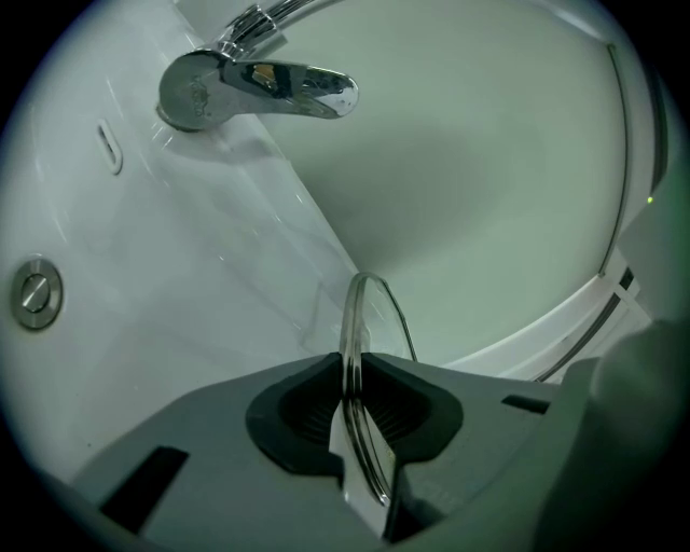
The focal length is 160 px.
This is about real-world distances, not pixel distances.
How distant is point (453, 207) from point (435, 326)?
43.4cm

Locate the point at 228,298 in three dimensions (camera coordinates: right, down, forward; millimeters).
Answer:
(-110, 21, 131)

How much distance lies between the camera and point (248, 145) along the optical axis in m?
0.120

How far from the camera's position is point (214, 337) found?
0.398 feet

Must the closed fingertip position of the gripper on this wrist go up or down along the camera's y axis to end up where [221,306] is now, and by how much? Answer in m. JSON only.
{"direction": "up", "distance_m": 0.025}

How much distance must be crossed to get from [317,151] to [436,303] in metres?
0.521

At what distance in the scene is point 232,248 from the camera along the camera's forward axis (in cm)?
12.6

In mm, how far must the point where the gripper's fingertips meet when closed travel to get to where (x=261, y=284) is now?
113

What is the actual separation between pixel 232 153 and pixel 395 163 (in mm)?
266

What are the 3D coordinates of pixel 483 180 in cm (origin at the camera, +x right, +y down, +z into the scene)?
(31.1, -21.6, 27.4)

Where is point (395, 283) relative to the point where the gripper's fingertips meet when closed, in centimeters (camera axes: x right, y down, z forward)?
(12.3, -3.4, 31.6)

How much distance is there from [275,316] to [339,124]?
1.046 ft

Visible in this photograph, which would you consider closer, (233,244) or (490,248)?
(233,244)

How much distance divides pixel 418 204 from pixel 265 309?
33.7cm

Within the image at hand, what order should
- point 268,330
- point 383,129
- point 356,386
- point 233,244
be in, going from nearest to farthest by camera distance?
point 356,386 → point 233,244 → point 268,330 → point 383,129

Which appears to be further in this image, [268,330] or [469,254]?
[469,254]

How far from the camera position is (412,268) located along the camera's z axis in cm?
40.3

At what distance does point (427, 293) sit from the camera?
45.8 centimetres

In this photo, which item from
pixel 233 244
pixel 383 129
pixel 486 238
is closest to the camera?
pixel 233 244

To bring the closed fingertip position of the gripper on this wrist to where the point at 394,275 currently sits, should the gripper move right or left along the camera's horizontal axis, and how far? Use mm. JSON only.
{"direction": "right", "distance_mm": 115}

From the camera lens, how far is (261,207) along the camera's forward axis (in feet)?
0.492

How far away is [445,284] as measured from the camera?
1.444ft

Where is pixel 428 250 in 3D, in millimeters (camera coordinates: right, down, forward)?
(202, -62, 374)

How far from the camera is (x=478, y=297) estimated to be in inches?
19.19

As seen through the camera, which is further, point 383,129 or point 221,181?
point 383,129

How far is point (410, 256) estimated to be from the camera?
38.1 centimetres

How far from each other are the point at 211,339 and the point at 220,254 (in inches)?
3.06
